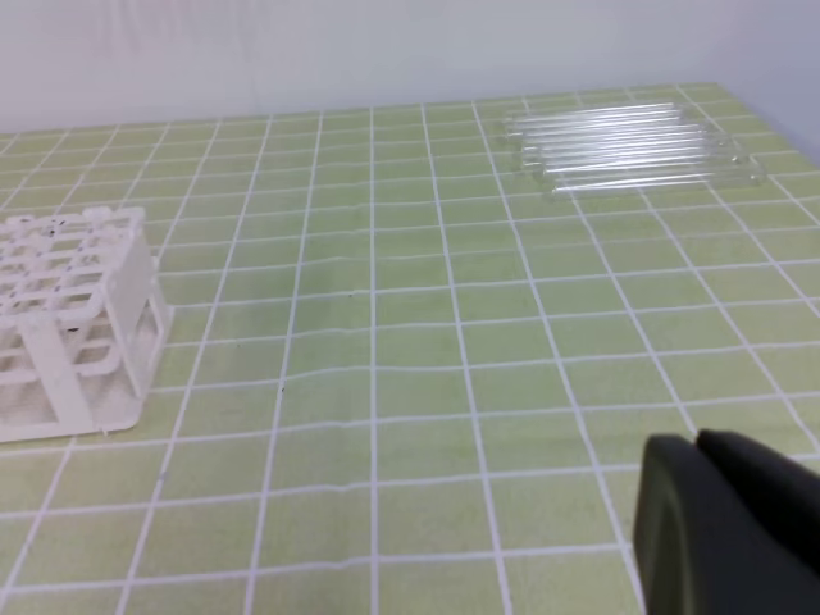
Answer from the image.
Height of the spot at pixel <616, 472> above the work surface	0 millimeters
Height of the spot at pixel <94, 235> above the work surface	67 millimeters
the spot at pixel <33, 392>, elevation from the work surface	20 millimeters
